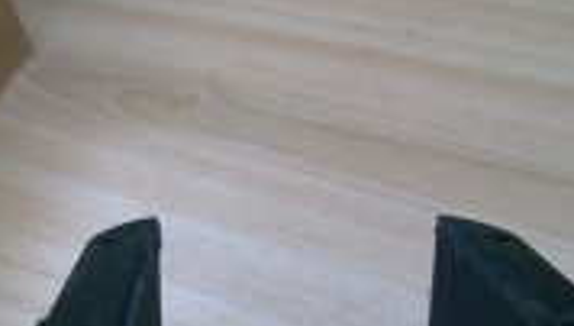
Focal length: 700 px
From where this photo was taken, how far away is pixel column 407, row 295? Tell me briefly. Estimated at 17.4 cm.
How far is pixel column 285, row 130 from me, looking through this camera? Tell me briefly. Around 21.4 cm.
depth of pixel column 269, row 146
Tell me briefly. Roughly 21.0 cm.
How far is pixel column 504, row 214 from where the picture was taken? Answer in a sentence. Its depth is about 18.7 cm.
